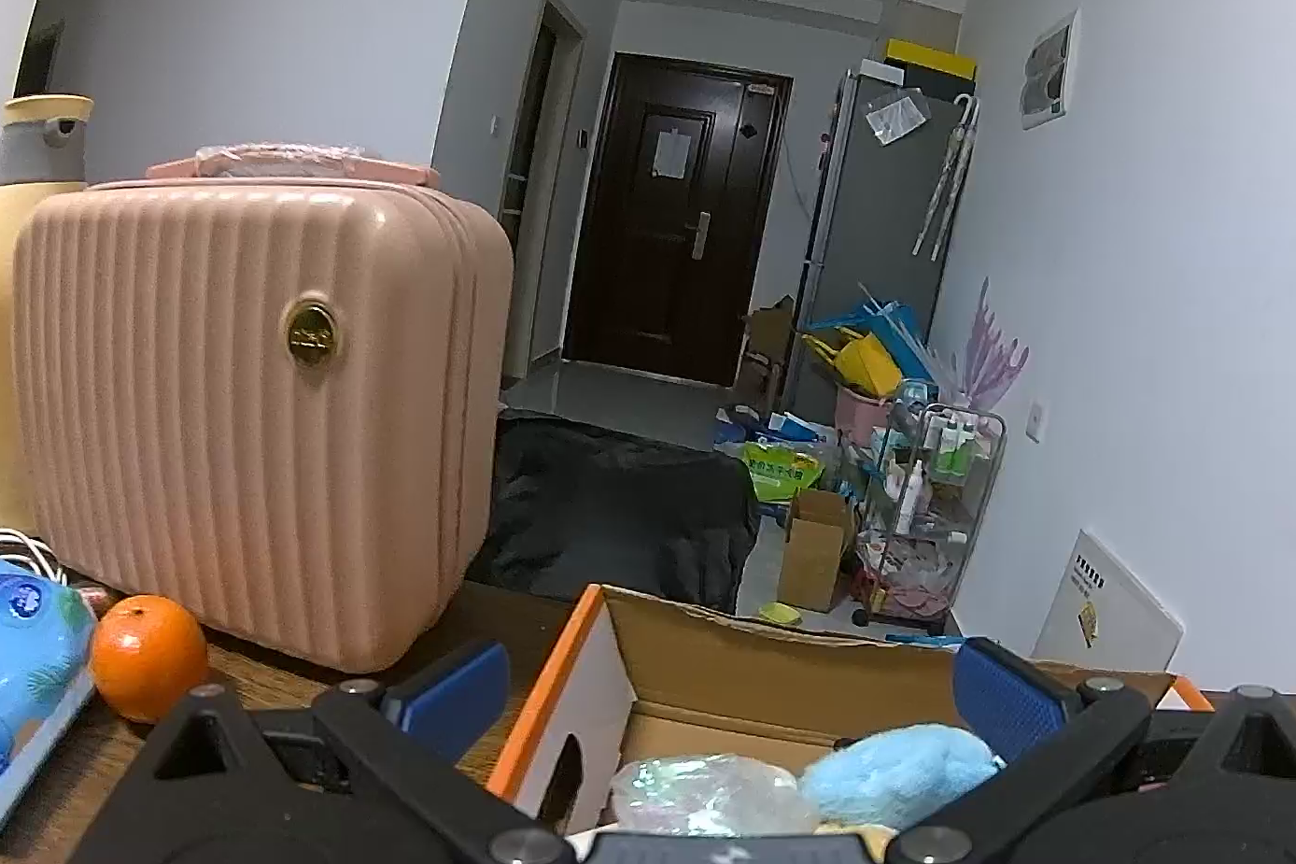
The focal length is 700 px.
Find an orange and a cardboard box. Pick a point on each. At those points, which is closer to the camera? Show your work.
Orange: at (147, 651), depth ≈ 21.9 cm
Cardboard box: at (822, 520), depth ≈ 201.3 cm
Comparison: 21.9 < 201.3
Closer to the camera: orange
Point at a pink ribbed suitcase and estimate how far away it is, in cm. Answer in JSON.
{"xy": [257, 373], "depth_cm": 24.4}
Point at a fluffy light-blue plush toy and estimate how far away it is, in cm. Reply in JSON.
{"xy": [894, 778], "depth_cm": 21.8}
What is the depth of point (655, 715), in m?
0.341
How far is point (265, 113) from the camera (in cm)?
205.9
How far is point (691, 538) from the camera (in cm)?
109.9
